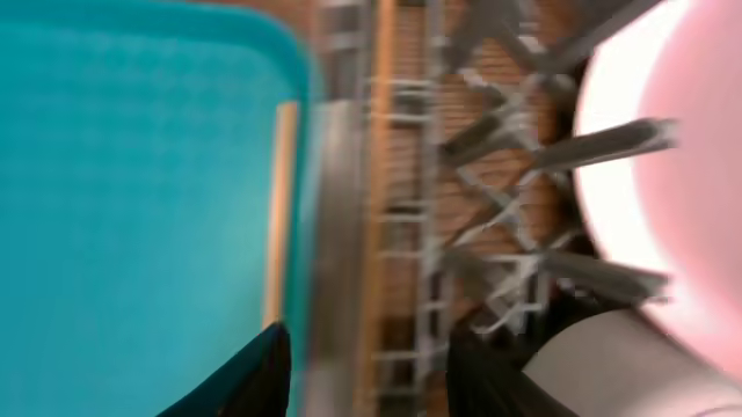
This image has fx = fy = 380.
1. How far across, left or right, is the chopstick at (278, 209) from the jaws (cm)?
4.9 centimeters left
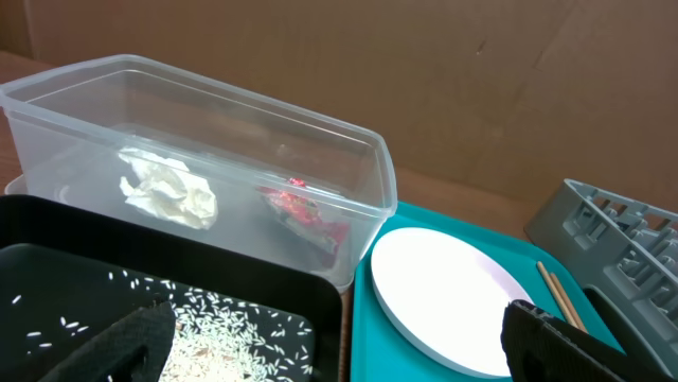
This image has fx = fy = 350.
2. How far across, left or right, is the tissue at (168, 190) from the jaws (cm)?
13.5 centimeters left
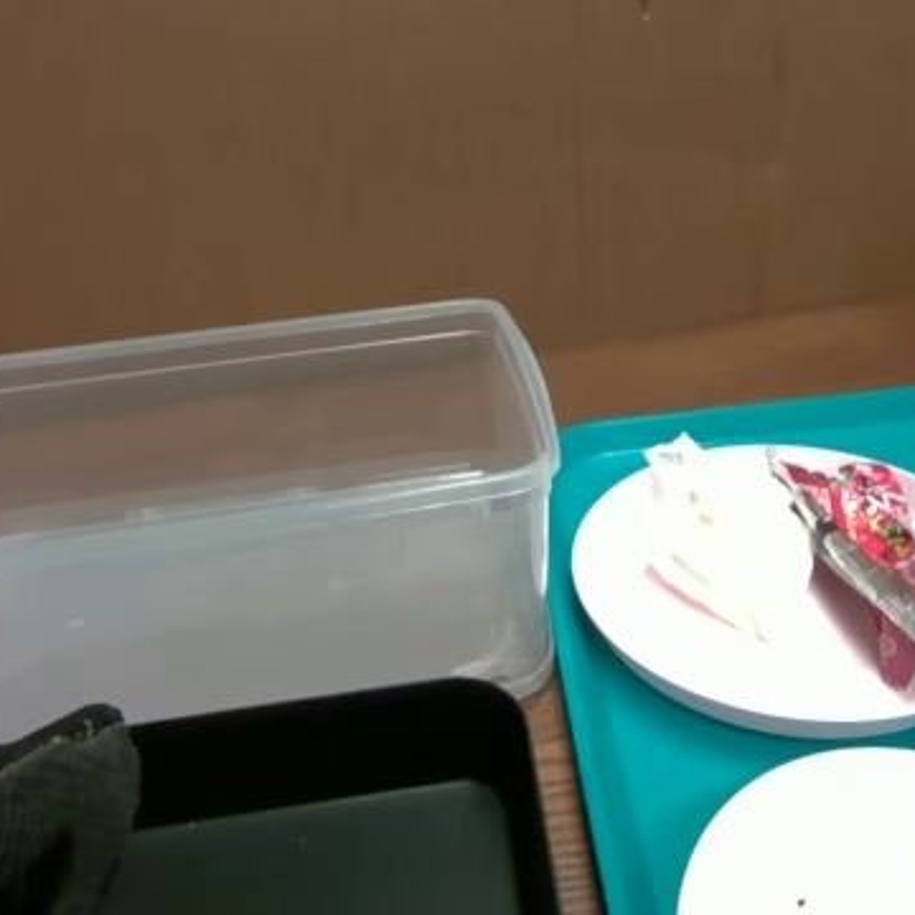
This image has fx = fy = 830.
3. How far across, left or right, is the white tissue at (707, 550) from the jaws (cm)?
7.6 centimeters right
